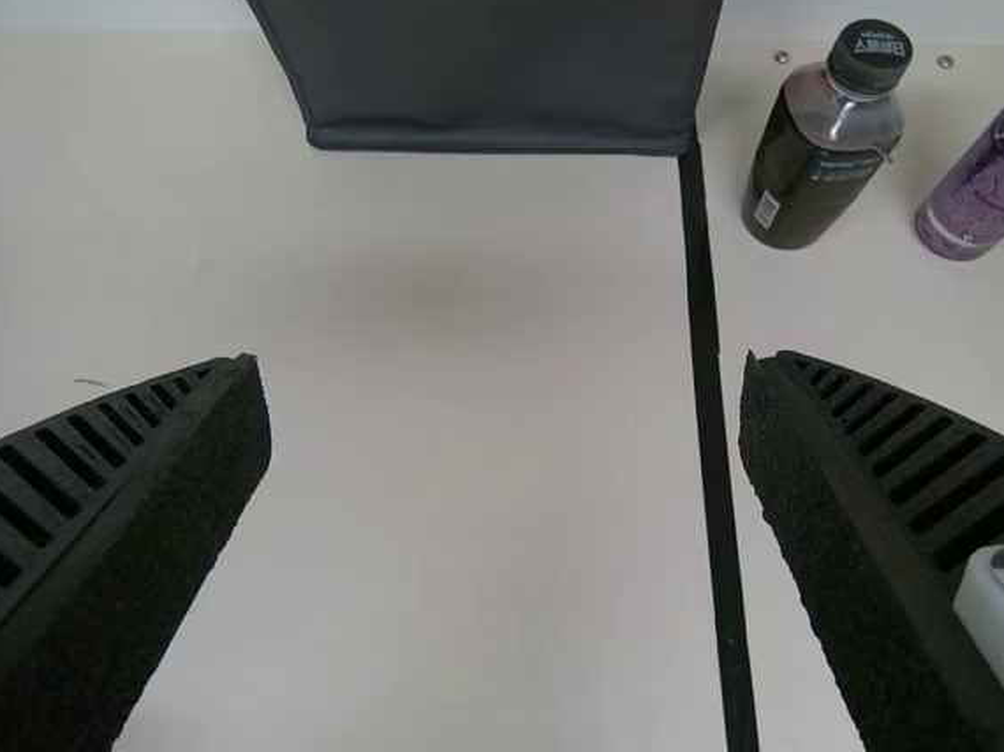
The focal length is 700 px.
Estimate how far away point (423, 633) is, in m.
0.399
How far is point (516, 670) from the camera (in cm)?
39.1
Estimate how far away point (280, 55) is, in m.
0.473
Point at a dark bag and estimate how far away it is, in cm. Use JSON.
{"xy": [485, 58], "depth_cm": 46.9}
